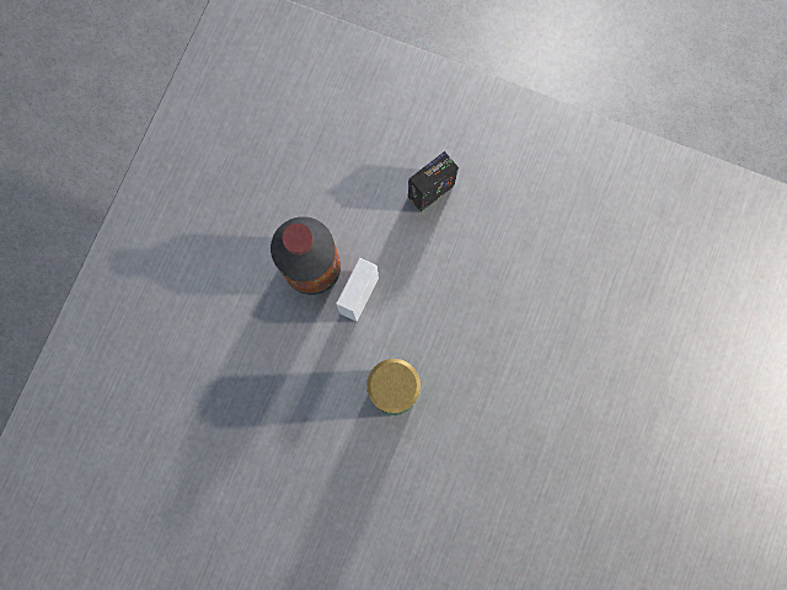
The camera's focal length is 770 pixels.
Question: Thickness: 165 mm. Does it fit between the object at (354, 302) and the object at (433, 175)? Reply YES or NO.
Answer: NO.

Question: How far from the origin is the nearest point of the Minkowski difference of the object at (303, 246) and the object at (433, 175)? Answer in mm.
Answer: 108

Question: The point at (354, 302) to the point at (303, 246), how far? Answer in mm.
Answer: 95

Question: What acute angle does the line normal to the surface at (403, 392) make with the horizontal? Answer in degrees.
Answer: 90

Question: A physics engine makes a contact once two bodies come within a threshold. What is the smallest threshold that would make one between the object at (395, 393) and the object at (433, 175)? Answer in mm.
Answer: 189

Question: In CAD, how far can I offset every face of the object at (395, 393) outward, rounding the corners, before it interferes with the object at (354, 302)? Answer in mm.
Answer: 66

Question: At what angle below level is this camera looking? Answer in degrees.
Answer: 80

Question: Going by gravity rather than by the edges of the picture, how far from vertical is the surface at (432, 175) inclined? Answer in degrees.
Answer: 90

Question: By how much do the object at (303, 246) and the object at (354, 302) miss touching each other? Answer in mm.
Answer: 22

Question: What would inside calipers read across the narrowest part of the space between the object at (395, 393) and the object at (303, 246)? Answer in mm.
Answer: 116

